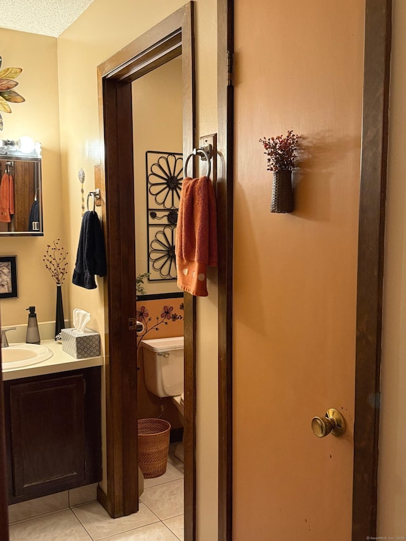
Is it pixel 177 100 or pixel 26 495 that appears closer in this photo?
pixel 26 495

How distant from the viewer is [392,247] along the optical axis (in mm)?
1122

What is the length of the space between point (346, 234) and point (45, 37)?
8.38ft

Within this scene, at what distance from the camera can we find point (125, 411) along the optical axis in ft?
8.89

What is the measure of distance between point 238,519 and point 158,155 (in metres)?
2.37

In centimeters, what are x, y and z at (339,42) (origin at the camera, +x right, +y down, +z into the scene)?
(32, -54, 122)

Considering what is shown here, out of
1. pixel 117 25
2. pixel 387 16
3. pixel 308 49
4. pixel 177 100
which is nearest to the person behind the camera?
pixel 387 16

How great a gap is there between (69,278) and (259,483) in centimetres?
197

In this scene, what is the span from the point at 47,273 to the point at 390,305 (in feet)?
7.94

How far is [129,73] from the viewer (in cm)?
239

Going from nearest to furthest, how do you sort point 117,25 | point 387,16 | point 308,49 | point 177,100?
1. point 387,16
2. point 308,49
3. point 117,25
4. point 177,100

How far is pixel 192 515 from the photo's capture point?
1.92m

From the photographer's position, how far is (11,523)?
2.65 meters

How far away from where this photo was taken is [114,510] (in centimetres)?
270

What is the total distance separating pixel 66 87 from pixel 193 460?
222cm

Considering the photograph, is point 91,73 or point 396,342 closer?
point 396,342

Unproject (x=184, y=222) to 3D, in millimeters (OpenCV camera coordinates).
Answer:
(-61, -155, 1687)

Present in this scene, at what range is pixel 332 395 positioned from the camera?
1.30 m

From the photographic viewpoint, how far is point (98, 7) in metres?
2.53

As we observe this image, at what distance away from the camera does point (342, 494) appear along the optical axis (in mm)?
1273

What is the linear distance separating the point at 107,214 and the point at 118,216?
0.05 metres

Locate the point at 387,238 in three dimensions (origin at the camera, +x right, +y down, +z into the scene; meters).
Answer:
(0.40, -0.07, 1.13)

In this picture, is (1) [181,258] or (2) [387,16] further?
(1) [181,258]
